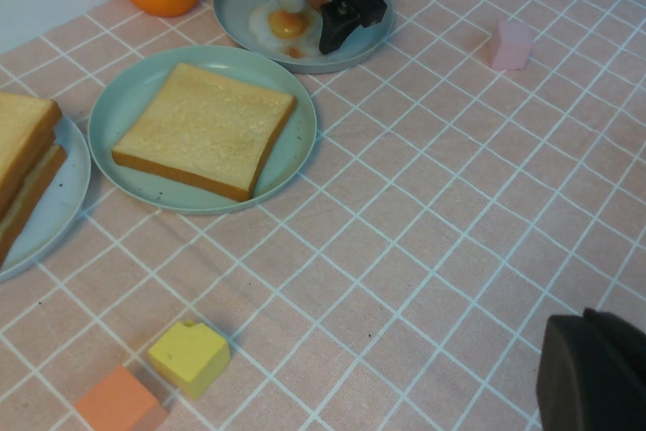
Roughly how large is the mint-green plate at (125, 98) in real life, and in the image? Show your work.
Physical span ≈ 19.0 cm
Edges: (89, 130), (316, 130)
Span in the image = 316 - 89 = 227 px
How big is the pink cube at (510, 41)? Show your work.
Physical span ≈ 4.7 cm
Edges: (510, 21), (510, 69)
Span in the image = 69 - 21 = 48 px
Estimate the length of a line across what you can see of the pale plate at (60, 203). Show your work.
Physical span ≈ 12.8 cm
Edges: (4, 280), (84, 139)
Span in the image = sqrt((84 - 4)^2 + (280 - 139)^2) = 162 px
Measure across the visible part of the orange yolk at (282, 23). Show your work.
Physical span ≈ 3.9 cm
Edges: (269, 20), (305, 29)
Span in the image = sqrt((305 - 269)^2 + (29 - 20)^2) = 37 px
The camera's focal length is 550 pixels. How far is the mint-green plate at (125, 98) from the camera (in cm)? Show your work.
Depth = focal length * physical span / span in the image = 550 * 19.0 / 227 = 46.0 cm
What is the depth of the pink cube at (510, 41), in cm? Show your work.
Depth = focal length * physical span / span in the image = 550 * 4.7 / 48 = 53.9 cm
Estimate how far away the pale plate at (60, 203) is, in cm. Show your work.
Depth = focal length * physical span / span in the image = 550 * 12.8 / 162 = 43.5 cm
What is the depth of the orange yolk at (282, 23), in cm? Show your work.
Depth = focal length * physical span / span in the image = 550 * 3.9 / 37 = 58.0 cm
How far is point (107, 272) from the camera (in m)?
0.413
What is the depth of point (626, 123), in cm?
56.4
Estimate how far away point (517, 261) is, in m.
0.460
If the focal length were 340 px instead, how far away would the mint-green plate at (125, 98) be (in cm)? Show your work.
Depth = focal length * physical span / span in the image = 340 * 19.0 / 227 = 28.5 cm
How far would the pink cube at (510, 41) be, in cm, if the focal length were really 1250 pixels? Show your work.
Depth = focal length * physical span / span in the image = 1250 * 4.7 / 48 = 122.4 cm
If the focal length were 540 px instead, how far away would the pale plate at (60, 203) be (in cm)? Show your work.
Depth = focal length * physical span / span in the image = 540 * 12.8 / 162 = 42.7 cm
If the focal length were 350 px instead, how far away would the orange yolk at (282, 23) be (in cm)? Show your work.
Depth = focal length * physical span / span in the image = 350 * 3.9 / 37 = 36.9 cm
